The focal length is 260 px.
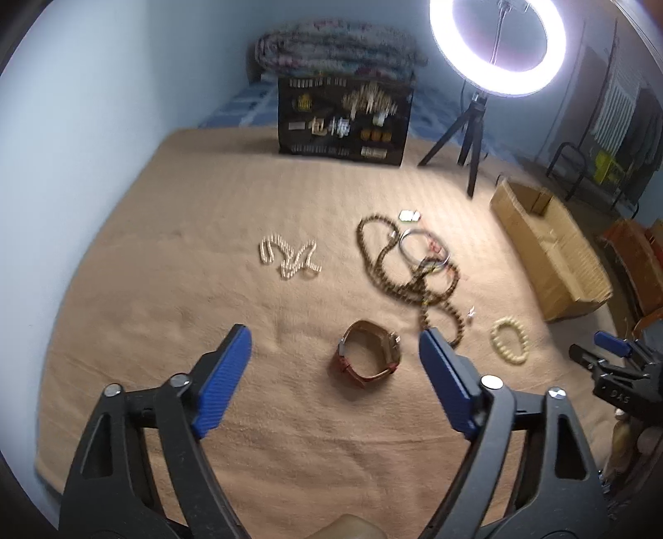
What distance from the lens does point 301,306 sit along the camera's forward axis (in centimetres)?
26.1

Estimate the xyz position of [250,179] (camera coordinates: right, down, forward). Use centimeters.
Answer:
(-13.6, -13.6, 39.4)

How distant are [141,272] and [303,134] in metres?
0.35

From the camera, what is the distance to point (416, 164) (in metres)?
0.48

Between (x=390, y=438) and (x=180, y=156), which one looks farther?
(x=180, y=156)

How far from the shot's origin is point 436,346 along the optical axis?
9.2 cm

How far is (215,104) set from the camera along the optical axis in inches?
26.39

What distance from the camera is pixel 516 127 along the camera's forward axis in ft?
4.63

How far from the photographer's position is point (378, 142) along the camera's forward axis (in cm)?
42.8

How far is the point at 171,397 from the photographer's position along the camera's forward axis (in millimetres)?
60

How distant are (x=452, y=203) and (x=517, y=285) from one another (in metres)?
0.18

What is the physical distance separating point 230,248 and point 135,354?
0.572 feet

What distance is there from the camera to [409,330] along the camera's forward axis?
0.826 feet

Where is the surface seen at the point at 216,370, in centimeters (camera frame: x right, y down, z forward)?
(-4.0, 3.8, 7.6)

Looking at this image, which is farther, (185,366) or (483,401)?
(185,366)

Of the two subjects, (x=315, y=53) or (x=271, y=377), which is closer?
(x=271, y=377)

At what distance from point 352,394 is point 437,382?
0.14m

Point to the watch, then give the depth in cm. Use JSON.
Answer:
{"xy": [367, 353], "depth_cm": 23.4}
